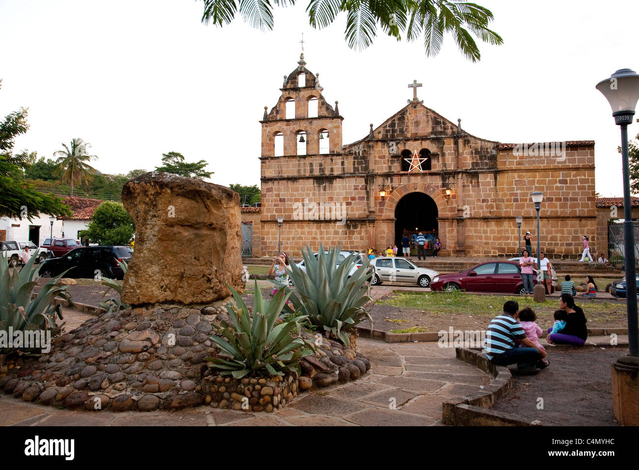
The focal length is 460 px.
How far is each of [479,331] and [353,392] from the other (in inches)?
149

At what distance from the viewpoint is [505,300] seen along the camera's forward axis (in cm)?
1257

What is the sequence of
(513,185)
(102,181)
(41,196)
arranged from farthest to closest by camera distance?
(102,181) → (513,185) → (41,196)

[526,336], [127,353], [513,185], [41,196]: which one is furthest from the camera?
[513,185]

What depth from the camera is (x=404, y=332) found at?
807cm

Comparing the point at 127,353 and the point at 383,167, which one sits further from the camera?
the point at 383,167

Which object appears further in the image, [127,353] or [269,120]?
[269,120]

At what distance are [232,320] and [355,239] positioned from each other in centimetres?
2146

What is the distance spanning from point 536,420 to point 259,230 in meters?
24.5

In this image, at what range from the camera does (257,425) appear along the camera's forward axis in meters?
3.65

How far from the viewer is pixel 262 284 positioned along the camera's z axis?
1653cm

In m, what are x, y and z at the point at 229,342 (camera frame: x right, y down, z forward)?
(-0.88, 1.05, 4.50)

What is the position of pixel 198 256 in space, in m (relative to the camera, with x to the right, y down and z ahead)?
(-1.39, 0.25, 5.28)

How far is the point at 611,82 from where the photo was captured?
415cm

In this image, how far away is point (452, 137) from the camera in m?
24.9

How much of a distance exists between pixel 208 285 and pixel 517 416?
11.2 ft

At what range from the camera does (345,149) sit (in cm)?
2606

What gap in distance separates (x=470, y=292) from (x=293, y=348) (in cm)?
1149

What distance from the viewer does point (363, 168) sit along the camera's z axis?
26.0 m

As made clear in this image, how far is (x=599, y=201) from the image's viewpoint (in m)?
27.3

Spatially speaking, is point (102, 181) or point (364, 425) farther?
point (102, 181)

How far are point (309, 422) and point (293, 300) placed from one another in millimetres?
2988
